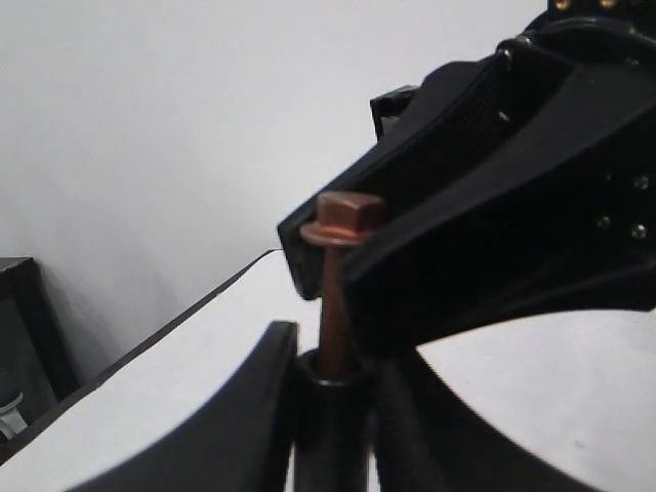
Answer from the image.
Let me check the distance from the spot at (x=369, y=224) to the black sleeve at pixel (x=330, y=390).
=> Roughly 34 mm.
I'd like the distance from the camera to the spot at (x=269, y=355).
=> Roughly 97 mm.
Where along the depth axis is the black sleeve at pixel (x=330, y=390), counting from the camera?
=> Roughly 101 mm.
If I'm looking through this camera, how far away is the spot at (x=365, y=422)?
=> Roughly 104 mm.
